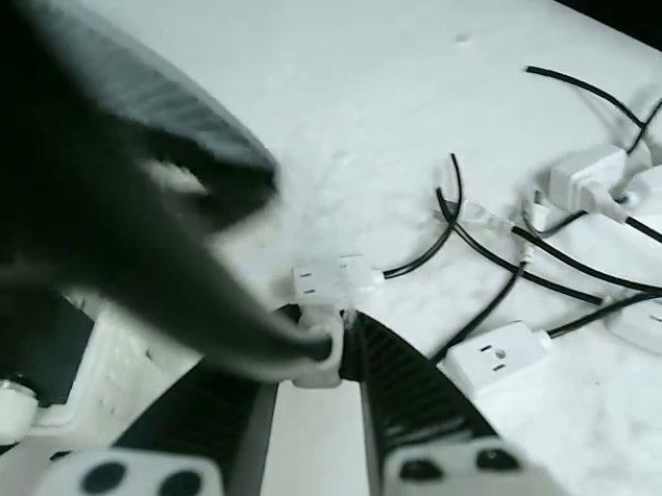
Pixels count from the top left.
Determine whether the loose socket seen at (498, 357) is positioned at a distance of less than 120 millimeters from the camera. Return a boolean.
False

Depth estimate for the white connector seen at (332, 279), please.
301 millimeters

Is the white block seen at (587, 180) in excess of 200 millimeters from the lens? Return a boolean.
True

